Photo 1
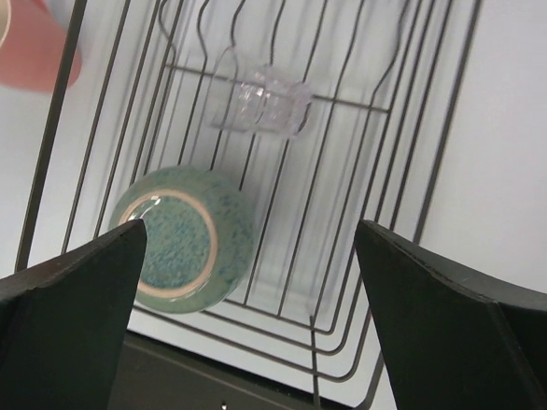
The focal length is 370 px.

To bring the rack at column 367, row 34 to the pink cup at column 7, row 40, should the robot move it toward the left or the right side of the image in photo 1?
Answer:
left
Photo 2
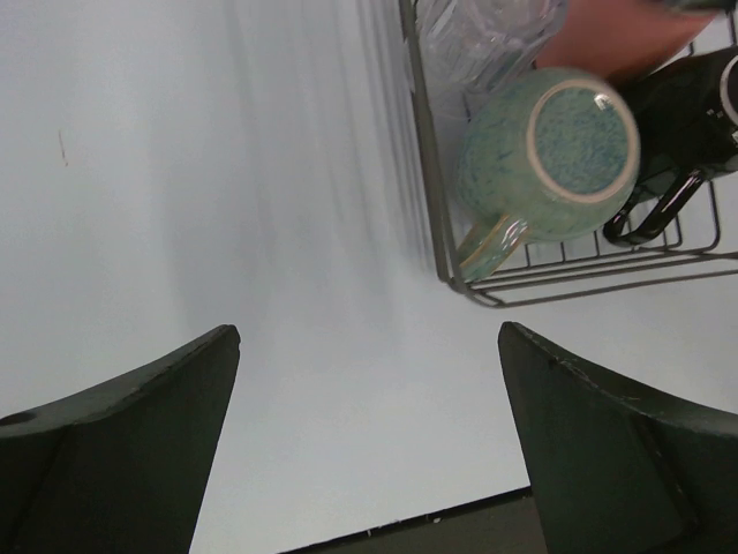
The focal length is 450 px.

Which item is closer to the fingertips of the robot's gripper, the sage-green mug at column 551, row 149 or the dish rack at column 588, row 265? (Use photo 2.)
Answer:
the sage-green mug
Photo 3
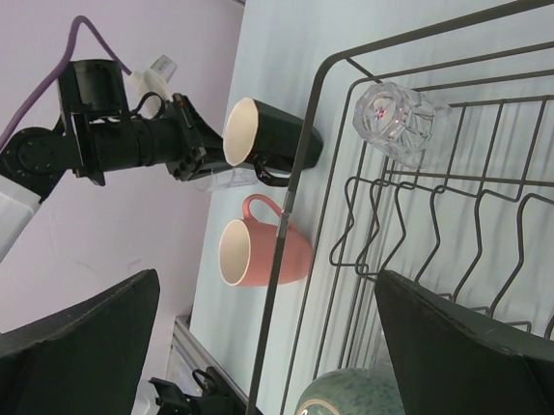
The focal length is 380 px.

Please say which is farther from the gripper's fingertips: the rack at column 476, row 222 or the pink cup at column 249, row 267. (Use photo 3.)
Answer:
the pink cup
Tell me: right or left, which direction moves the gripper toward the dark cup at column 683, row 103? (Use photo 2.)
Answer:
right
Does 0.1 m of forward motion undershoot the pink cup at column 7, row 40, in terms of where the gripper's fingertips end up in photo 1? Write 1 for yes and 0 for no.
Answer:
1
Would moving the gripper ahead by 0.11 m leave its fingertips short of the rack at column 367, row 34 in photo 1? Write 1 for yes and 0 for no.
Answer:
1
